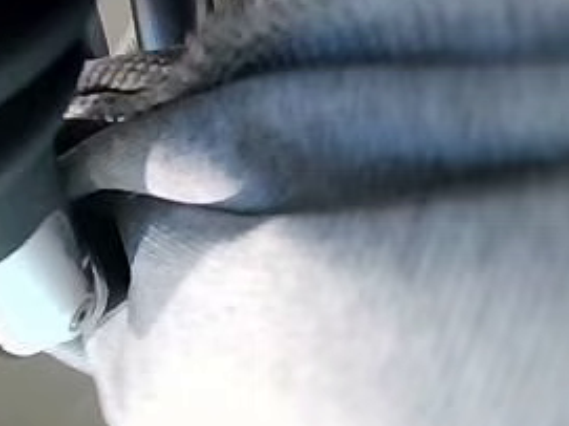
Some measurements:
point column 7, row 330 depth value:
3.9 inches
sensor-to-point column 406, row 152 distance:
3.0 inches
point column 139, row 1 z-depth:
5.2 inches
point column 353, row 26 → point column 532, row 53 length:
0.9 inches
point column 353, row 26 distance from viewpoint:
3.2 inches
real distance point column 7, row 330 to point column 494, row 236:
2.8 inches
